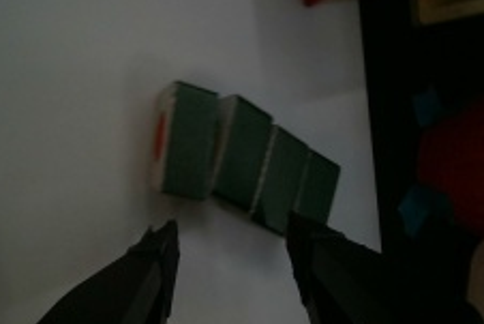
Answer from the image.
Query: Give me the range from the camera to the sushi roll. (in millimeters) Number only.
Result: 158
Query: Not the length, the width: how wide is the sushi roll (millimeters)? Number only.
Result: 22
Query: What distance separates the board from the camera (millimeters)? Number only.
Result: 154
